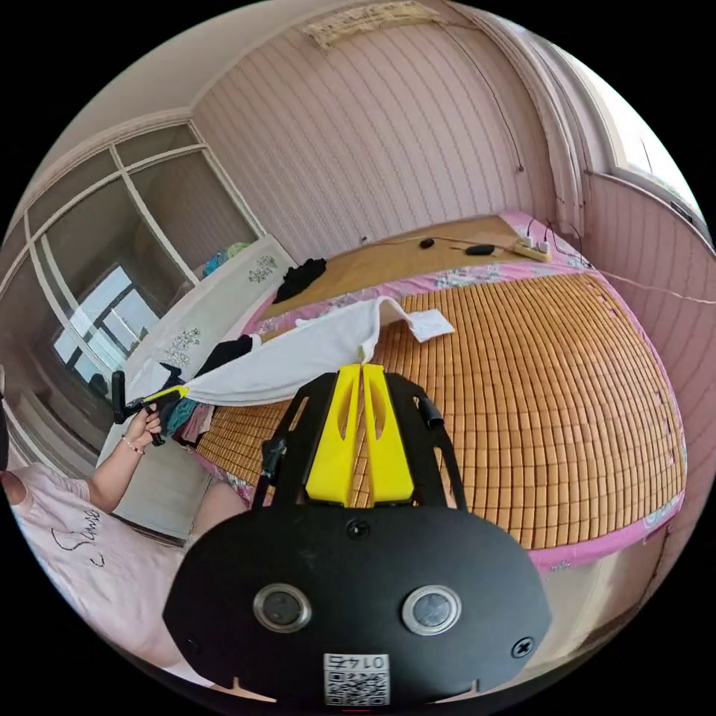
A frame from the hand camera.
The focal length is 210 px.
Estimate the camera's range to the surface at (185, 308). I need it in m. In this image, the depth of the surface at (185, 308) is roughly 1.16 metres.
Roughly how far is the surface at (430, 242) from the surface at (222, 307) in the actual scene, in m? As the crow flies, the surface at (430, 242) to the surface at (222, 307) is 1.58 metres.
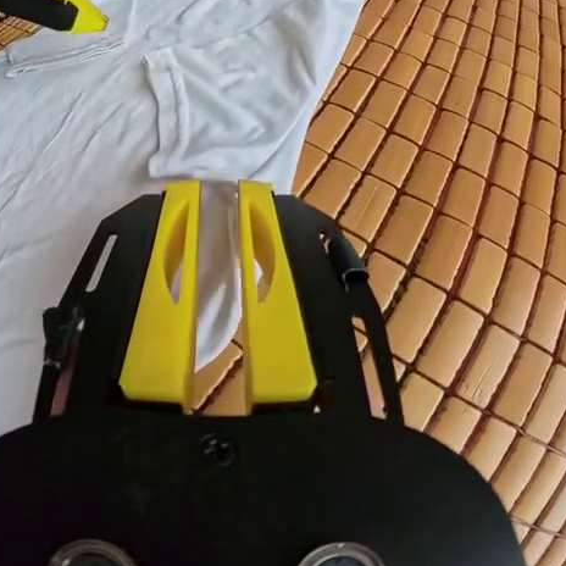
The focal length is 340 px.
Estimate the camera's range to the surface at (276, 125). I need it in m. In this image, the depth of the surface at (276, 125) is roughly 0.21 metres.
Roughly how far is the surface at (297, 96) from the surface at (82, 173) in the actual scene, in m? As the crow flies, the surface at (297, 96) to the surface at (82, 173) is 0.17 metres.
